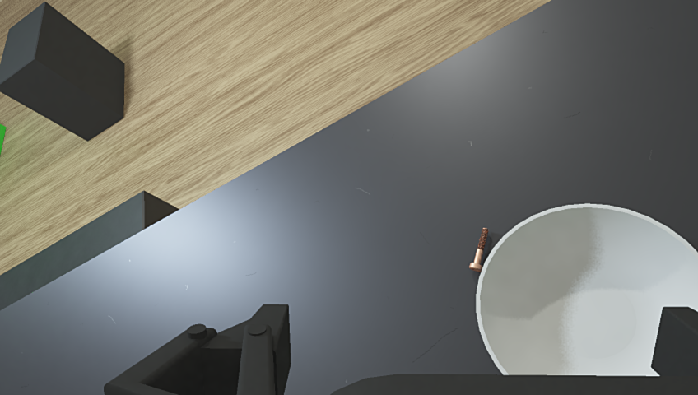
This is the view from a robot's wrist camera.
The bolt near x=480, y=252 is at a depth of 16.0 in.
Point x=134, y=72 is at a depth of 98.4 in.
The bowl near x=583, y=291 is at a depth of 14.2 in.
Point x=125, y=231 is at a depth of 53.4 in.
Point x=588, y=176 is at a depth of 15.8 in.
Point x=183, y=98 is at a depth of 85.9 in.
